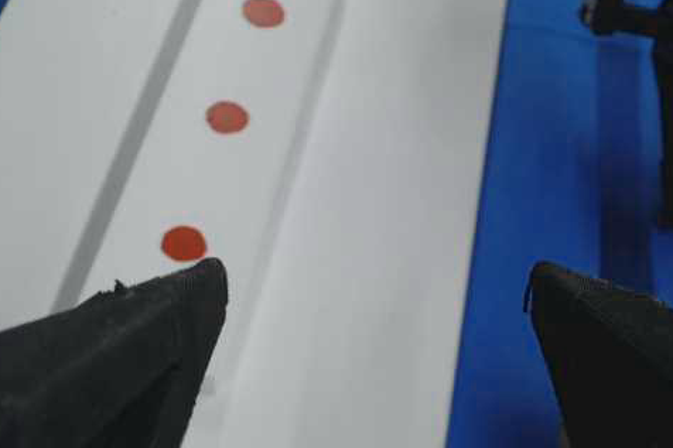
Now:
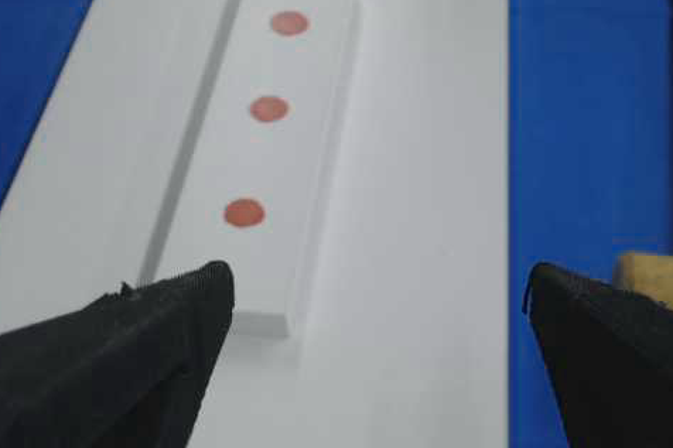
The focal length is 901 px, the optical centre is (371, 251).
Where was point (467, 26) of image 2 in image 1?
[456, 39]
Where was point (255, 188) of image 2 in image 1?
[199, 213]
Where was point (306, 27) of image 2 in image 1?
[282, 19]
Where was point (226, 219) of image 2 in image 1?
[163, 250]
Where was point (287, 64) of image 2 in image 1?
[254, 64]
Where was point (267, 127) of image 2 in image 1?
[223, 140]
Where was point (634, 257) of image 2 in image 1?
hidden
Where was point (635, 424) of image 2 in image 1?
on the gripper
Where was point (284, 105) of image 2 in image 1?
[245, 114]
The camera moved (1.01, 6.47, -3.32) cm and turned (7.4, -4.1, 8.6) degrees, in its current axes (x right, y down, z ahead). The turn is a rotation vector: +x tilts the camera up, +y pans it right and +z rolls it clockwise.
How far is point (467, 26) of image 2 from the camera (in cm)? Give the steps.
In image 1: (456, 39)
Lens distortion: small
With the camera's turn undone = (456, 39) rotated by (-7.4, 4.1, -8.6) degrees = (495, 142)
Shift in y = 142 - 26 = 116 px
Pixels from centre = 142 - 251 = -109 px
Depth = (focal length · move down - pixels from centre · move ahead) / shift = (901 · 6.47 - (-109) · (-3.32)) / 116 = (5829.47 - 361.88) / 116 = 5467.59 / 116 = 47.1 cm
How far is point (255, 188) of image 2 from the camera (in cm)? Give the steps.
In image 1: (199, 213)
Lens distortion: small
With the camera's turn undone = (199, 213) rotated by (-7.4, 4.1, -8.6) degrees = (269, 350)
Shift in y = 350 - 188 = 162 px
Pixels from centre = 350 - 251 = 99 px
Depth = (focal length · move down - pixels from centre · move ahead) / shift = (901 · 6.47 - 99 · (-3.32)) / 162 = (5829.47 - (-328.68)) / 162 = 6158.15 / 162 = 38.0 cm
